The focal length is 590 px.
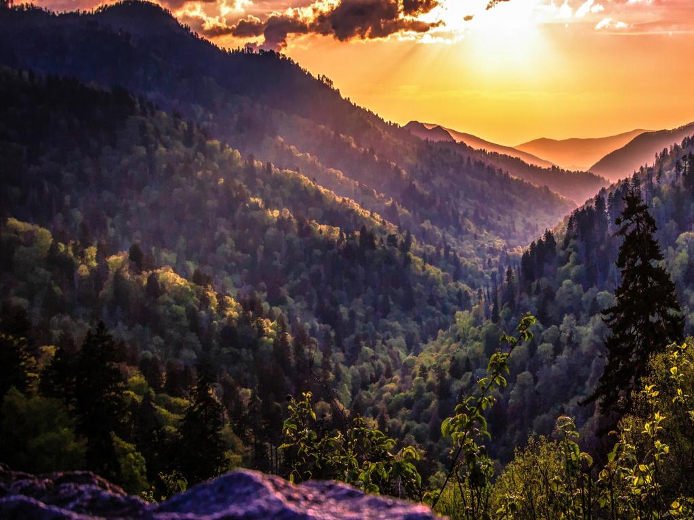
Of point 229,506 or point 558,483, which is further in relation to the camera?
point 558,483

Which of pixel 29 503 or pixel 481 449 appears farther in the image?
pixel 481 449

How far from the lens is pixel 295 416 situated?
11641mm

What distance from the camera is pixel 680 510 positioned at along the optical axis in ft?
32.1

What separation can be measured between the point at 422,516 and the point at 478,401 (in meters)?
4.96

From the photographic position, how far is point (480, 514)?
11.4 m

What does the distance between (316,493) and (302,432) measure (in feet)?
17.7

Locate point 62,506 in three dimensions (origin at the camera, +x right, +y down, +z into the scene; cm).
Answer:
(-280, 243, 580)

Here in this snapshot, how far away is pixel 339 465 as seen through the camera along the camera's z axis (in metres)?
12.0

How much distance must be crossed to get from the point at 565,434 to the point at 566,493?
1162mm

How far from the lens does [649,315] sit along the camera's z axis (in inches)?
1432

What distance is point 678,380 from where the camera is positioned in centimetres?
1252

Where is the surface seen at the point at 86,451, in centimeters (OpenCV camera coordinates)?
(-2517, 1856, 5688)

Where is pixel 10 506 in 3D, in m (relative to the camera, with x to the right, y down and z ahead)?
(-3.01, 2.21, 5.27)

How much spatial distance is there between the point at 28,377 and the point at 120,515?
75693 millimetres

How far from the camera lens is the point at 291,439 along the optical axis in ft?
41.0

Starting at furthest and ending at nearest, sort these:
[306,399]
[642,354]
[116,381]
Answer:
[116,381] → [642,354] → [306,399]

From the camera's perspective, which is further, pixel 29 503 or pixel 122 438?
pixel 122 438

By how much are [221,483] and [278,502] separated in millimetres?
745

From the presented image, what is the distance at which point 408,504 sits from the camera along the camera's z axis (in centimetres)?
556

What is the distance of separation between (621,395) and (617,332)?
244 inches

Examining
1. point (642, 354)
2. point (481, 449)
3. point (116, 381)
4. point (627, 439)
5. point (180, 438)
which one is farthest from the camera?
point (180, 438)

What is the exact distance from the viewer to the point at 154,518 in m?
5.57
